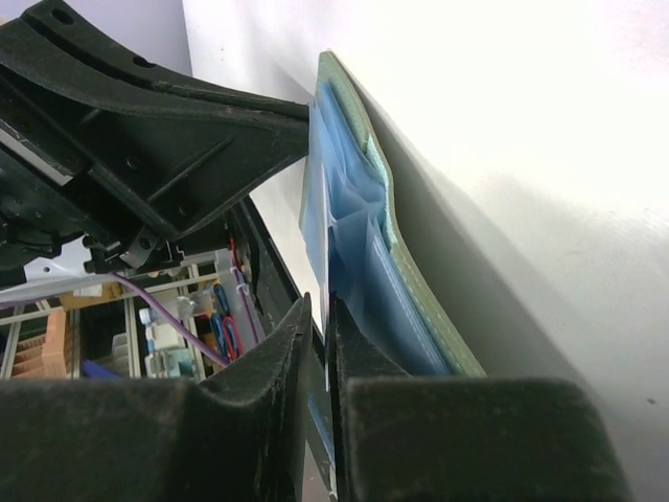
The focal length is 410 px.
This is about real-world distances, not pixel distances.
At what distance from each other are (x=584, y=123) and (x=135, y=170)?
0.168m

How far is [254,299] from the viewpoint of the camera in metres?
0.449

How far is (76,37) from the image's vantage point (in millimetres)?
163

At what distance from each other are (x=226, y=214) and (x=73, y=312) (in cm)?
255.1

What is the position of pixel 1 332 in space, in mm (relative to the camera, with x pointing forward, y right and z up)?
(2340, -1938, -454)

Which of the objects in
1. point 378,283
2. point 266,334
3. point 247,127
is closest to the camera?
point 378,283

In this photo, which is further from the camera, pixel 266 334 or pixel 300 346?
pixel 266 334

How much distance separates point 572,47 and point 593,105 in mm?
11

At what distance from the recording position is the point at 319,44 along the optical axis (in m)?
0.169

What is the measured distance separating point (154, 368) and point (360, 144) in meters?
2.534

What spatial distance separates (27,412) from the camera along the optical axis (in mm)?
33

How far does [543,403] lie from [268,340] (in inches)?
3.08

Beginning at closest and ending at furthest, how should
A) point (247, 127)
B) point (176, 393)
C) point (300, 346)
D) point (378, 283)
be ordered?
point (176, 393), point (300, 346), point (378, 283), point (247, 127)

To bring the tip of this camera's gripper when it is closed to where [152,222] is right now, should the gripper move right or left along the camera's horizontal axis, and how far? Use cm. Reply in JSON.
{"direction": "left", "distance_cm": 7.9}

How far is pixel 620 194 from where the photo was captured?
69 millimetres

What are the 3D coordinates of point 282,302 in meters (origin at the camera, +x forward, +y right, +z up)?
(0.349, -0.046, -0.042)

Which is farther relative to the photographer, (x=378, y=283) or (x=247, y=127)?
(x=247, y=127)

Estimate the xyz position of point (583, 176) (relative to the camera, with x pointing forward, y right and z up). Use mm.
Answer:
(75, 45, 14)

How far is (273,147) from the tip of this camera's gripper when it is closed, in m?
0.073

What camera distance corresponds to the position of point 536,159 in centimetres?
8.4

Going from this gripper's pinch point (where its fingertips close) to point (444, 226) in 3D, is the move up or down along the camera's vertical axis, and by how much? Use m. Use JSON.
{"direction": "up", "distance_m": 0.027}

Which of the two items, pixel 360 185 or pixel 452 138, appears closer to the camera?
pixel 452 138

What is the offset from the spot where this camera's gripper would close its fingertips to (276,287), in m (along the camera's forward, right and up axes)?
(0.210, -0.047, -0.010)

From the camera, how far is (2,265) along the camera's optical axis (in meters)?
0.219

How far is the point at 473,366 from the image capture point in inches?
3.80

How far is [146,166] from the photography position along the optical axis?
0.179 meters

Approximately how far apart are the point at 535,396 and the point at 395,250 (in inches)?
3.28
